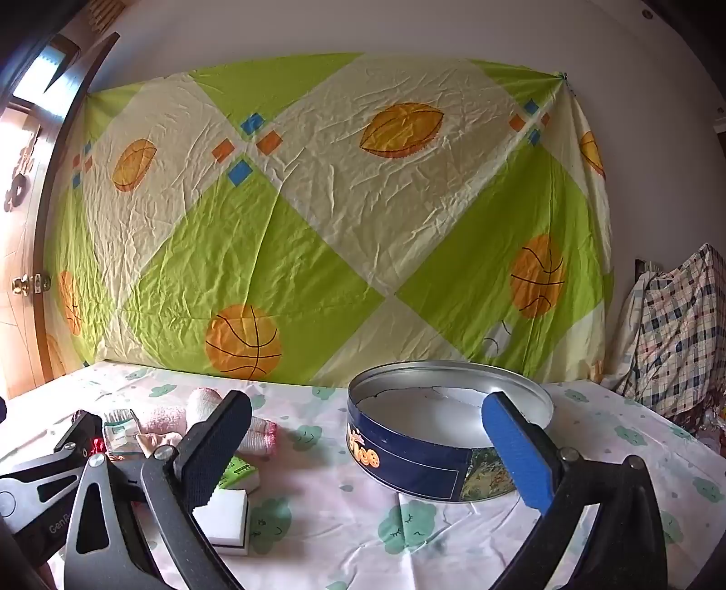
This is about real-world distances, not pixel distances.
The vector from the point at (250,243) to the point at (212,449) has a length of 401 millimeters.
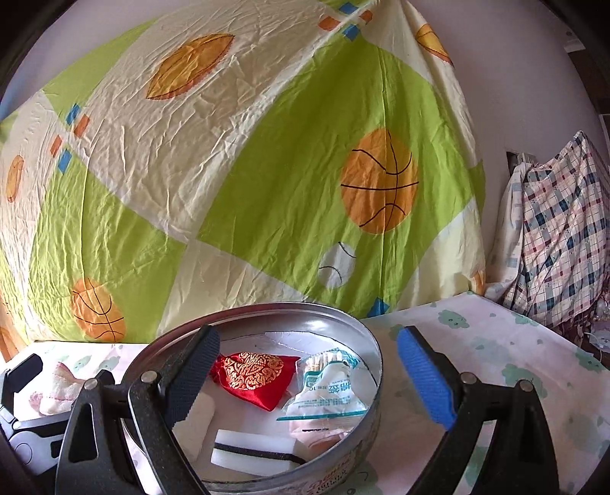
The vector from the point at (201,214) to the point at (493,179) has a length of 578 millimeters.
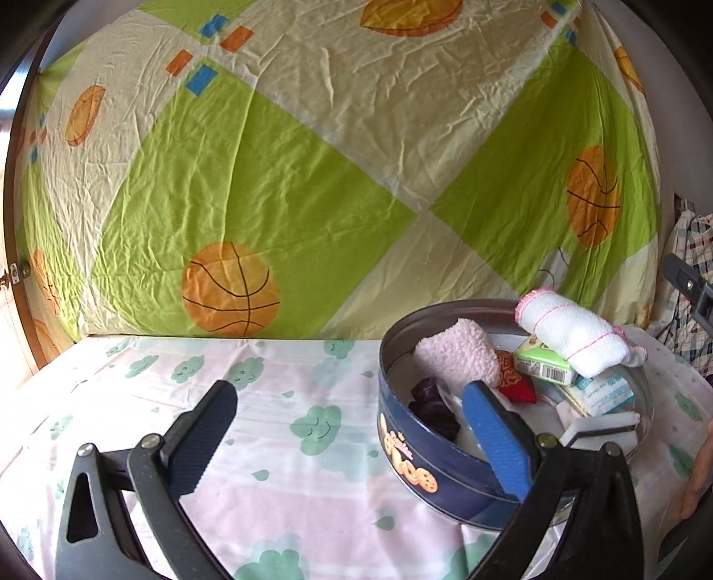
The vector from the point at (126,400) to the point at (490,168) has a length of 530 millimeters.
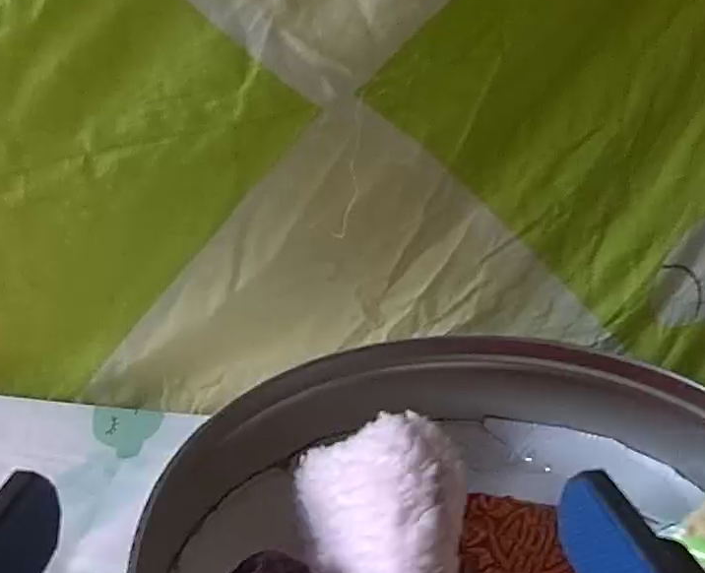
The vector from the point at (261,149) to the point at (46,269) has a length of 122 millimeters.
